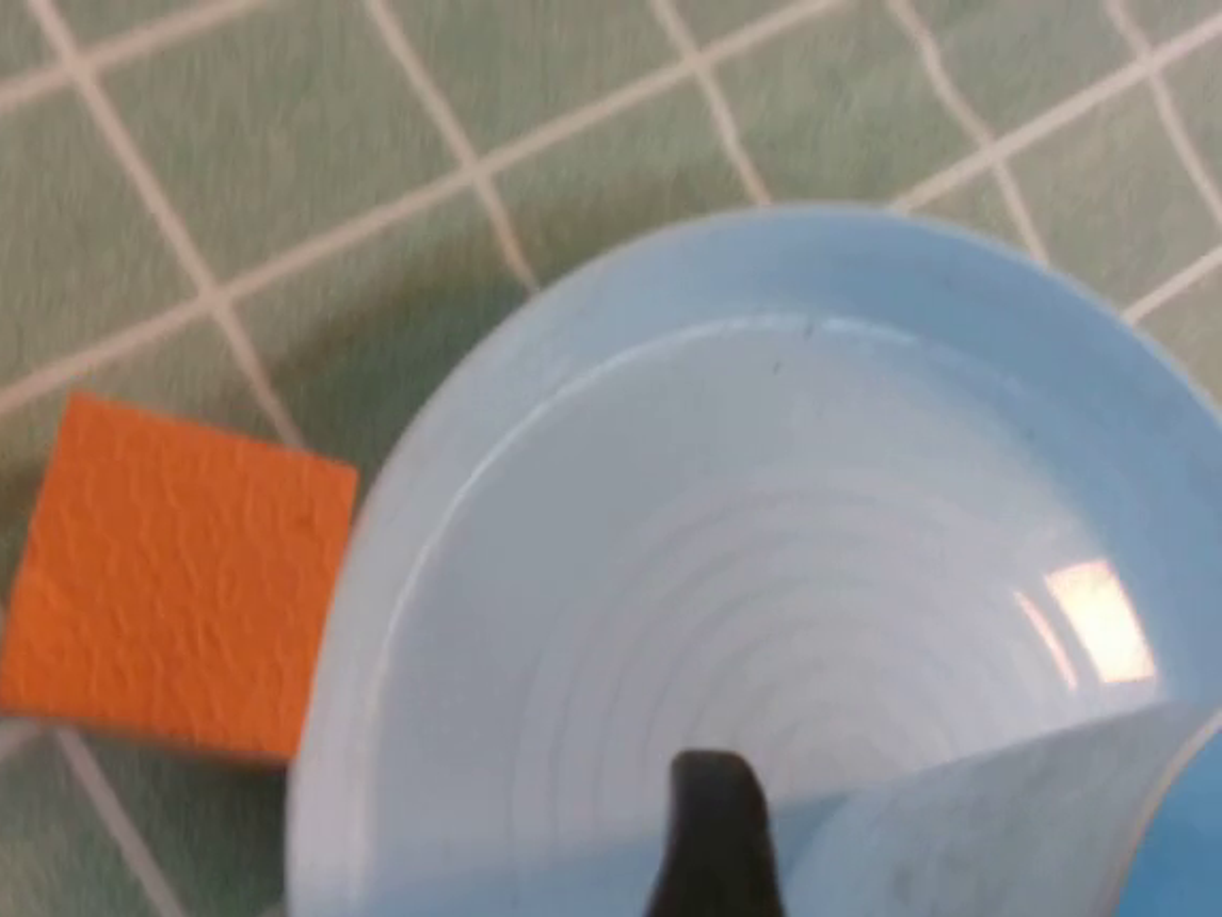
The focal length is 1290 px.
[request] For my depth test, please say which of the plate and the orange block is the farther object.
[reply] the plate
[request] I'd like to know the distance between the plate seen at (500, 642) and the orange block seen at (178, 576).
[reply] 2 inches
